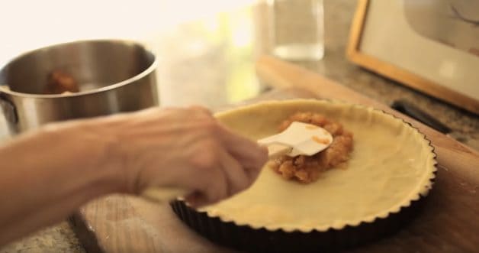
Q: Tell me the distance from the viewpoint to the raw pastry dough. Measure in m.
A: 0.715
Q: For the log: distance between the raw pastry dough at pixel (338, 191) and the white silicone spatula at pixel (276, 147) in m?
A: 0.063
